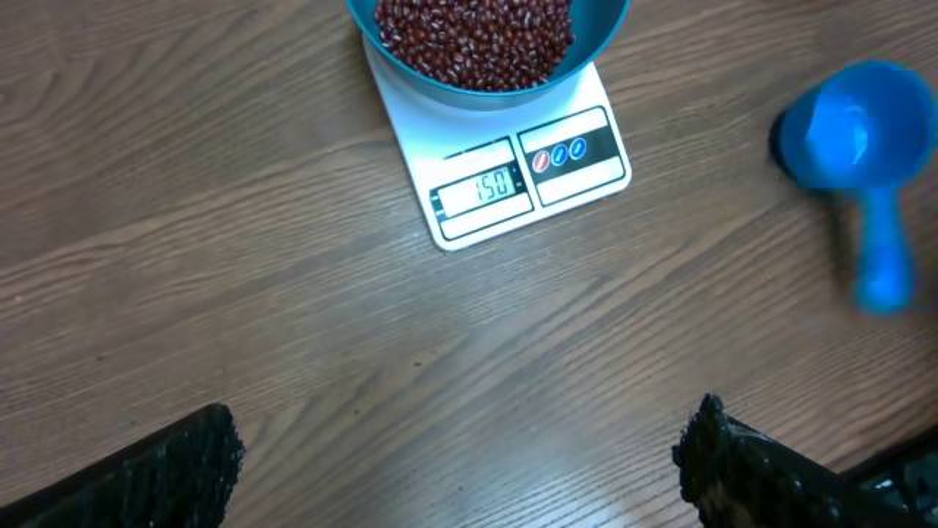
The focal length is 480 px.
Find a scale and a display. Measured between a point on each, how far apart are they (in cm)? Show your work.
Scale: at (509, 166), depth ≈ 33.6 cm
Display: at (487, 188), depth ≈ 33.5 cm
Gap across the image ≈ 2.2 cm
Depth gap = 33.6 - 33.5 = 0.1 cm
Straight-line distance = √(gap across the image² + depth gap²) = √(2.2² + 0.1²) = 2.2 cm
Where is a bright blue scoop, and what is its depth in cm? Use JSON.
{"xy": [858, 126], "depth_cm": 35.7}
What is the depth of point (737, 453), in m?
0.08
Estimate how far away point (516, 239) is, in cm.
35.1
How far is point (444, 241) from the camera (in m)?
0.33
